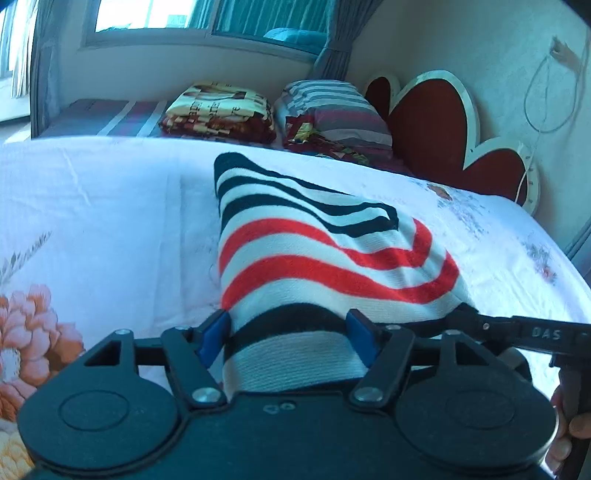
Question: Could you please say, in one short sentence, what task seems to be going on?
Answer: Someone seems to be folding or handling clothing on a bed with grippers.

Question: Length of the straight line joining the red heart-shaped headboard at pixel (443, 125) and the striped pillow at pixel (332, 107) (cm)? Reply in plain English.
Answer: The distance from the red heart-shaped headboard at pixel (443, 125) to the striped pillow at pixel (332, 107) is 57.4 cm.

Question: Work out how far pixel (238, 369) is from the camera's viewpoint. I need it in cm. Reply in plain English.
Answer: Pixel (238, 369) has a depth from the camera of 12.0 cm.

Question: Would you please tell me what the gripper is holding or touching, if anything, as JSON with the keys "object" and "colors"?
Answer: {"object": "striped knit fabric item", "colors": ["white", "black", "red"]}

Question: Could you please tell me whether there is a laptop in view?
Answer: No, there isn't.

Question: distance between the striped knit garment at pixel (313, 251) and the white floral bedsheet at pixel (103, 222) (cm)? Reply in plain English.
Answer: The white floral bedsheet at pixel (103, 222) lies at a distance from the striped knit garment at pixel (313, 251) of about 20.3 cm.

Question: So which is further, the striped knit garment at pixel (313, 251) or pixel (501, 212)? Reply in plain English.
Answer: Out of the striped knit garment at pixel (313, 251) and pixel (501, 212), the one further from the camera is pixel (501, 212).

